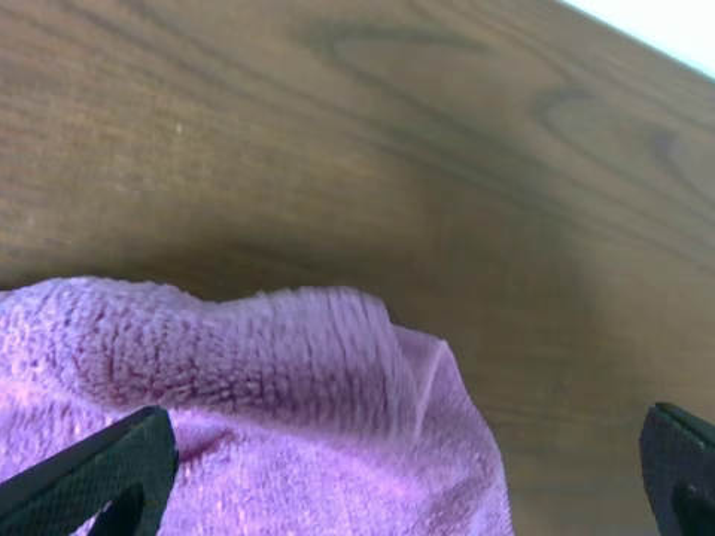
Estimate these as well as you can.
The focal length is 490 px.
<question>How much more must the gripper move forward for its fingers to be level with the cloth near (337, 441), in cm? Roughly is fine. Use a full sentence.</question>
<answer>For the fingertips to be even with the cloth, the arm must advance 6 centimeters.</answer>
<question>distance left right from fingers to the cloth, in cm? Roughly is fine. Use a full sentence.</question>
<answer>The side-to-side move that centers the gripper on the cloth is 2 centimeters to the left.</answer>
